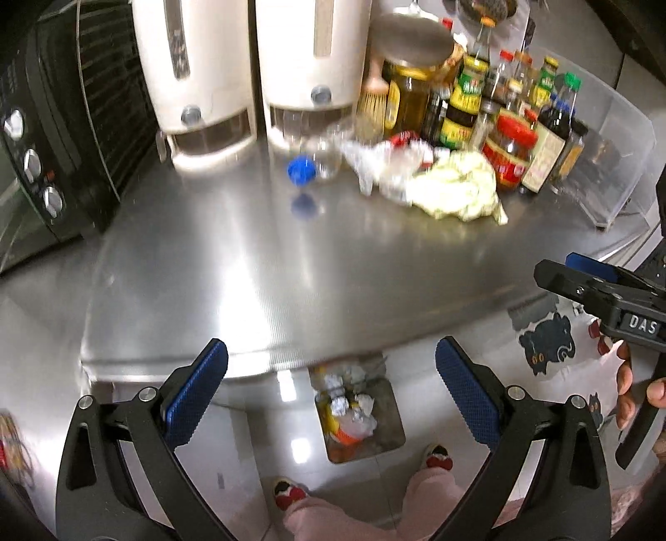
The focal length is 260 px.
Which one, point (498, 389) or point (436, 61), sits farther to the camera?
point (436, 61)

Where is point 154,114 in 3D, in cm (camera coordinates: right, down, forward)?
(-36.7, -31.5, 35.8)

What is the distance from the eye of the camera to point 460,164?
0.250 metres

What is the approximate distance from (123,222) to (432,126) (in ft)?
1.667

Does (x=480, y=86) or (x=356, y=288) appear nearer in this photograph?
(x=356, y=288)

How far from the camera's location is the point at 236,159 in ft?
1.125

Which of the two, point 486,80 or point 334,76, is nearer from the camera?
point 334,76

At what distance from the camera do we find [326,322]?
20.8cm

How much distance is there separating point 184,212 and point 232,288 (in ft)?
0.456

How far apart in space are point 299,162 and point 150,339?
0.776 ft

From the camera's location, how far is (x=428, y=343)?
212mm

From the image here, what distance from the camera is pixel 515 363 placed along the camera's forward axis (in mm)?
966

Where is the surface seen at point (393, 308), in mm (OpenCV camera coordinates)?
(52, 34, 217)

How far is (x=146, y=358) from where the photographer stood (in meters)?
0.173

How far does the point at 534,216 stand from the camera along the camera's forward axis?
1.038 feet

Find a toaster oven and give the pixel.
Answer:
[50, 137]

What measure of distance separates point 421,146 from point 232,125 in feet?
0.863

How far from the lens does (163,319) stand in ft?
0.644
